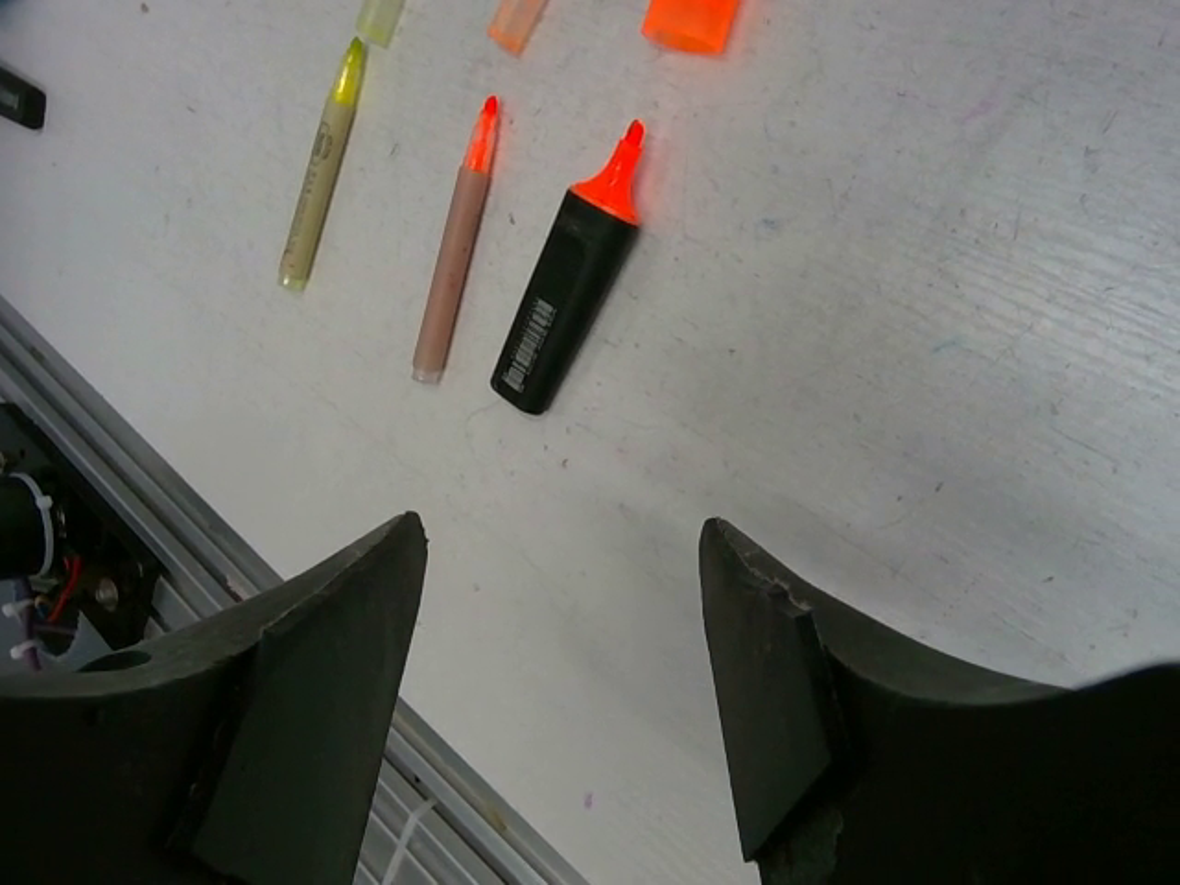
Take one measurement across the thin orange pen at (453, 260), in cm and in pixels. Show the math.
Actual size ~ 10.6 cm
Endpoints: (424, 380), (494, 95)
Size in pixels = sqrt((494 - 424)**2 + (380 - 95)**2) = 293 px
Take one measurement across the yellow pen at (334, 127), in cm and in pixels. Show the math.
Actual size ~ 10.5 cm
Endpoints: (289, 289), (359, 40)
Size in pixels = sqrt((359 - 289)**2 + (289 - 40)**2) = 259 px
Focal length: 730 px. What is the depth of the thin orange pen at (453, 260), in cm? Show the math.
Depth = focal length * actual size / size in pixels = 730 * 10.6 / 293 = 26.4 cm
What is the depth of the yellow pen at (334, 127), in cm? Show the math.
Depth = focal length * actual size / size in pixels = 730 * 10.5 / 259 = 29.6 cm
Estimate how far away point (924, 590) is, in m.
0.200
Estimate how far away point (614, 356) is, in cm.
24.4
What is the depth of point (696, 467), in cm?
23.2
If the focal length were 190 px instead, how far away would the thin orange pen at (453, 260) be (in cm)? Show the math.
Depth = focal length * actual size / size in pixels = 190 * 10.6 / 293 = 6.9 cm
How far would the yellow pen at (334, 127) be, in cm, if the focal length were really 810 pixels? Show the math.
Depth = focal length * actual size / size in pixels = 810 * 10.5 / 259 = 32.8 cm
